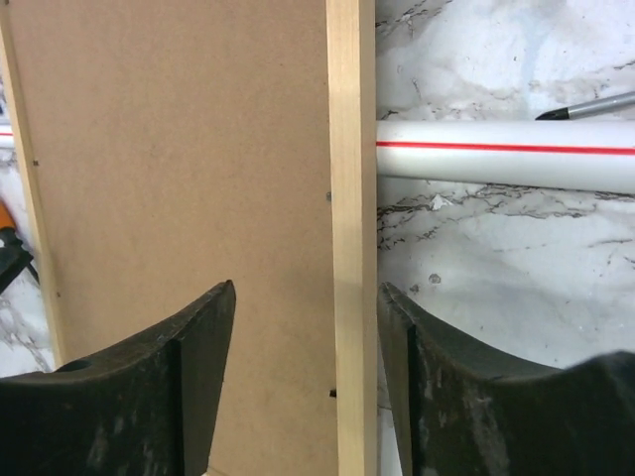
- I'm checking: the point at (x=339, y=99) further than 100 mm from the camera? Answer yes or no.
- yes
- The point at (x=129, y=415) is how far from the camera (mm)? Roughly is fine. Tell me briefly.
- The camera is 65 mm from the point at (x=129, y=415).
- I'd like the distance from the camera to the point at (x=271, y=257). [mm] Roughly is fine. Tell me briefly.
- Maybe 210 mm.
